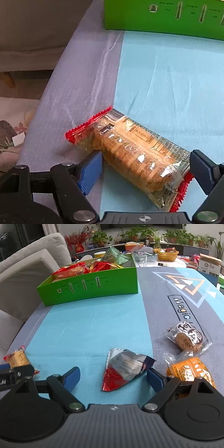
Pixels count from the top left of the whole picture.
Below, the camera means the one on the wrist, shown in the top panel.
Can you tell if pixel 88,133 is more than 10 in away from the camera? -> nope
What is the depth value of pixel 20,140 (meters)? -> Maybe 0.767 m.
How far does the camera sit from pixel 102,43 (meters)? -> Estimated at 0.288 m.
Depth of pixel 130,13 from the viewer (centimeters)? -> 28.6 cm.
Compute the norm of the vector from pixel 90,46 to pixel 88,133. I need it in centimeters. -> It comes to 15.8 cm.
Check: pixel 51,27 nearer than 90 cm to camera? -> yep
